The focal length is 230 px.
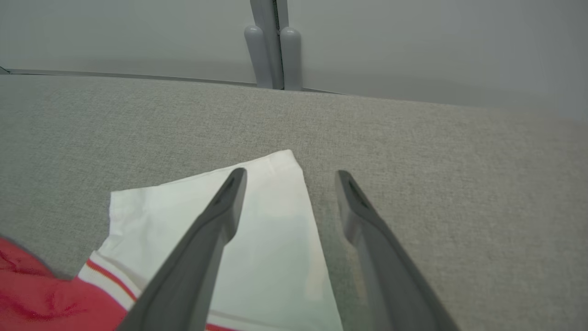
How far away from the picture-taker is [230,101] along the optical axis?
0.203 m

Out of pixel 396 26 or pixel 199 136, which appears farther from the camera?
pixel 396 26

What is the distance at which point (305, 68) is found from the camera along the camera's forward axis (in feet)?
1.588

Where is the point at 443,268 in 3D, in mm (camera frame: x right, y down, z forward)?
(91, 64, 131)

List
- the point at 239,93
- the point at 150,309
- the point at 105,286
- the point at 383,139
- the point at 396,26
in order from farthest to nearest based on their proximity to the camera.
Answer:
the point at 396,26 > the point at 239,93 > the point at 383,139 > the point at 105,286 > the point at 150,309

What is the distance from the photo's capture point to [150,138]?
0.612ft

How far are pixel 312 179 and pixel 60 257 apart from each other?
0.178 meters

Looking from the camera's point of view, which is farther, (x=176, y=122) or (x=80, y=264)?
(x=176, y=122)

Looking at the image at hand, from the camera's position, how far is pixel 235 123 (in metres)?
0.189

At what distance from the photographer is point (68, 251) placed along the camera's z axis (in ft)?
0.471

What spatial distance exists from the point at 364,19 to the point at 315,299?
16.14 inches

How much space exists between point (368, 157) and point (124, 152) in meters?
0.194

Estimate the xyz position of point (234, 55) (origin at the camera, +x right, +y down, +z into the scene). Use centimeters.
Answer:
(-12.7, -23.3, 48.5)

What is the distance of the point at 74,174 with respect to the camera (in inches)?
6.78

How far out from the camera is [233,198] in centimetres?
8.7

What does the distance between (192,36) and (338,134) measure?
437 millimetres

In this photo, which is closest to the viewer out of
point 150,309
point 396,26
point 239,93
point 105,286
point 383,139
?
point 150,309

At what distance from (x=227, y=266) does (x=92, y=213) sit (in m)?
0.109

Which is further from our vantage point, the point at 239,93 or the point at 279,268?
the point at 239,93

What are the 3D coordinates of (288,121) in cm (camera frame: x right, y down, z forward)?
(-0.4, -3.5, 18.7)

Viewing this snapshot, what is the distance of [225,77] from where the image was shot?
21.49 inches

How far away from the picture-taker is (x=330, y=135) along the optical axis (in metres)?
0.179

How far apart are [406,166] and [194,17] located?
18.13 inches
